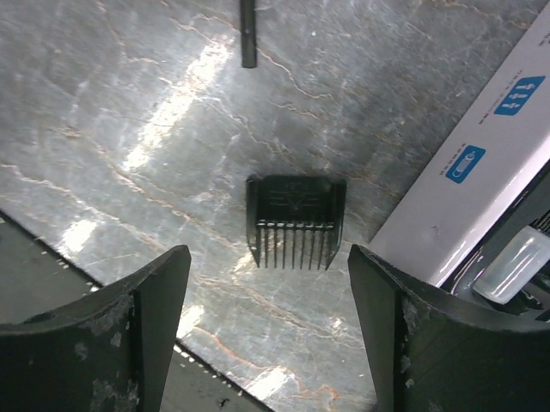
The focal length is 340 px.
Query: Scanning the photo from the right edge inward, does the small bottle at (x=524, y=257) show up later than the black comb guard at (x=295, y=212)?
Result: no
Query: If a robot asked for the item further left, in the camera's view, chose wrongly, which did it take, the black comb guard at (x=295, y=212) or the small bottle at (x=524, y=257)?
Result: the small bottle
